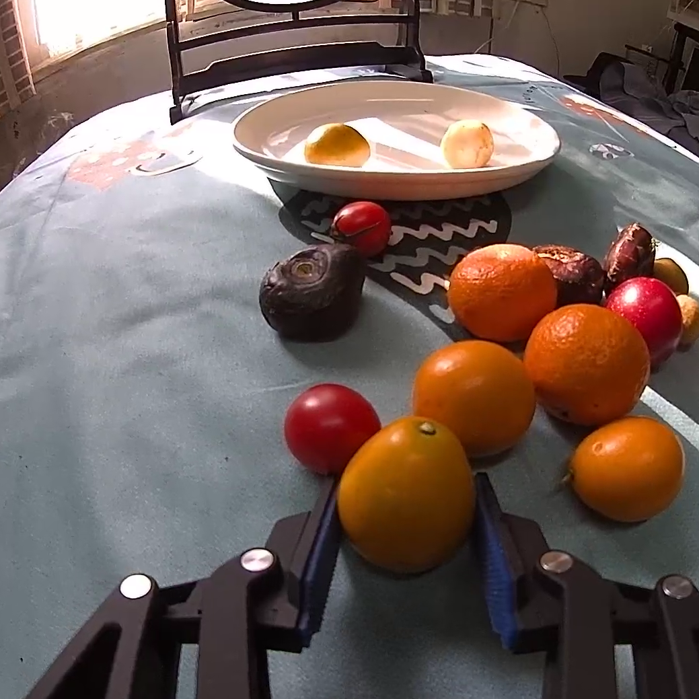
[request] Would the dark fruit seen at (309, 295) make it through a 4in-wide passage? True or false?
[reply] true
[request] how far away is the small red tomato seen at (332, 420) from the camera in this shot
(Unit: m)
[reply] around 0.12m
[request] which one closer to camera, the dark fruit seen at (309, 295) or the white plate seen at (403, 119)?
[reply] the dark fruit
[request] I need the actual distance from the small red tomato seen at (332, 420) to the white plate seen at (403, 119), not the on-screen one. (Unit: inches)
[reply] around 13in
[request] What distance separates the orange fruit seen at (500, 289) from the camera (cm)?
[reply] around 15cm
